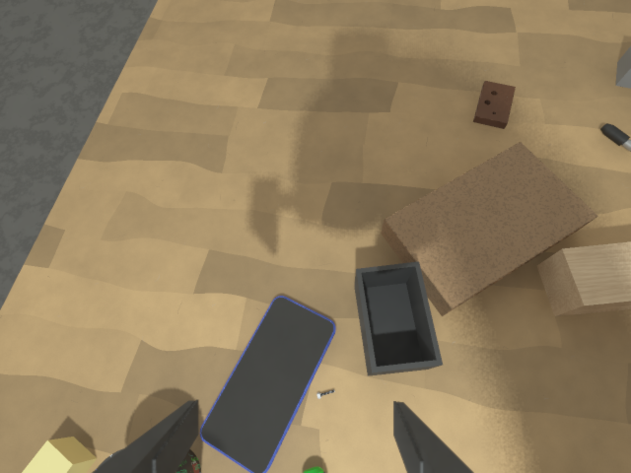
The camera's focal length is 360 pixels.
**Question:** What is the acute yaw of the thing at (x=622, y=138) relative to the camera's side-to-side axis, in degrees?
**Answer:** 56

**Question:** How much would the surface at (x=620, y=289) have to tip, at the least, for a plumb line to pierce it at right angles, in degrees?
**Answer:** 0

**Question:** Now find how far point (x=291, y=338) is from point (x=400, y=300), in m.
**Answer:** 0.123

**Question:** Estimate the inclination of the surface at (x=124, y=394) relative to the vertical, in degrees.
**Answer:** 90

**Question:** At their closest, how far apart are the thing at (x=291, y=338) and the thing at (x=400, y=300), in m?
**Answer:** 0.026

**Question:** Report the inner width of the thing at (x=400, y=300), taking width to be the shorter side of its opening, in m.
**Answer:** 0.051

